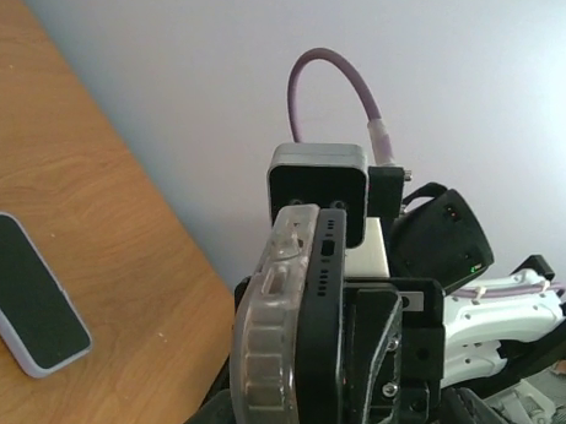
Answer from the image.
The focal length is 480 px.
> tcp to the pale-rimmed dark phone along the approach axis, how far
274 millimetres.
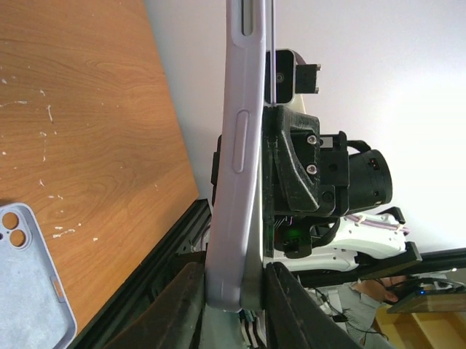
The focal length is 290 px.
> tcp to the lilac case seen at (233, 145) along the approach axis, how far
12 millimetres.
